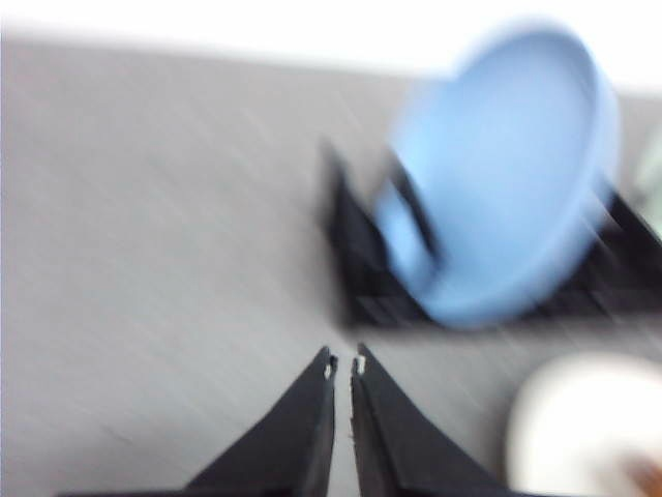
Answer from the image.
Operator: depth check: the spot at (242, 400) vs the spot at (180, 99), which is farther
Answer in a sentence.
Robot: Depth comparison of the spot at (242, 400) and the spot at (180, 99): the farther is the spot at (180, 99).
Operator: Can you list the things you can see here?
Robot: A light blue round dish-like object, a black rack-like holder, a white rounded object with something reddish-brown on it, a grey surface and dark gripper fingers.
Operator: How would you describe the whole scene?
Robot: This is a blurry close view over a plain grey surface, with dark gripper fingers reaching in from the bottom. On the right, a light blue round dish-like object leans in a black holder, and a white rounded object with a reddish-brown patch sits in the lower corner. Much of the left side is empty.
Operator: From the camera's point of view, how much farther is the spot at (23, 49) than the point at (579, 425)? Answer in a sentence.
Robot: The additional distance from the camera to the spot at (23, 49), beyond the point at (579, 425), is 25.6 centimeters.
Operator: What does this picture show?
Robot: It shows a gripper's dark fingers over a grey surface, facing a light blue dish-like object tilted in a black holder, with a white rounded object nearby.
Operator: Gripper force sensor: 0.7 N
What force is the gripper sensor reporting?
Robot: 0.7 N
